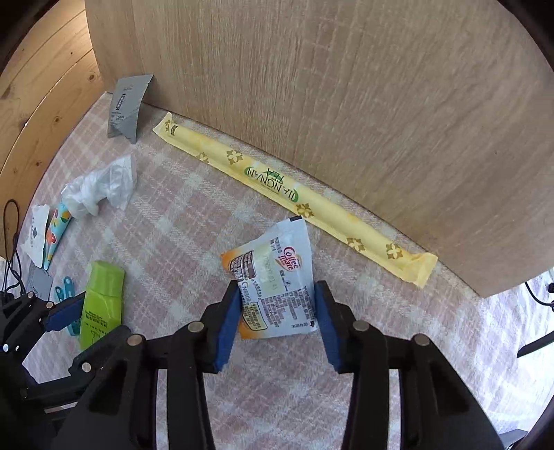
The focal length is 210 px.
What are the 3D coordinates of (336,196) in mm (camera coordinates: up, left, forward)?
(23, -40, 140)

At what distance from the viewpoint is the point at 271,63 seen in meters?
0.09

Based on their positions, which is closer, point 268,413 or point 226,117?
point 268,413

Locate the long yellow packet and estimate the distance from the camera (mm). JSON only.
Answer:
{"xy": [294, 193], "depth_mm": 133}

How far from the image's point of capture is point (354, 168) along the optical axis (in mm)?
114

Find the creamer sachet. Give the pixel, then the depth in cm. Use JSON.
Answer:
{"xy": [277, 280], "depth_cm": 10.6}

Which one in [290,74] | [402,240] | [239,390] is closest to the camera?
[290,74]

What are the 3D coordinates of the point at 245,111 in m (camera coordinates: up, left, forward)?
(0.078, 0.021, 0.124)

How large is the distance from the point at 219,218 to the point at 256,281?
0.06 m

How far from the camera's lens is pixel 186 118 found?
0.532 ft

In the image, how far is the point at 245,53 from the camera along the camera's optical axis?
0.285 feet

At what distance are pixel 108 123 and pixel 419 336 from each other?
308mm

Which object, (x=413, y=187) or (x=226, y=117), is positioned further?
(x=226, y=117)

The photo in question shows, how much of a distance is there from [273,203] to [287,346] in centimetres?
9.3

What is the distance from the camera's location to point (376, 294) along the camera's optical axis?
0.407ft

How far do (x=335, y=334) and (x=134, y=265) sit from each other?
143 mm

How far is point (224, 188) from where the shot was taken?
14.6 cm

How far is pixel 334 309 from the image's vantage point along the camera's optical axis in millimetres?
89

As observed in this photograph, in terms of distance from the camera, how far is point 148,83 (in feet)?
0.45
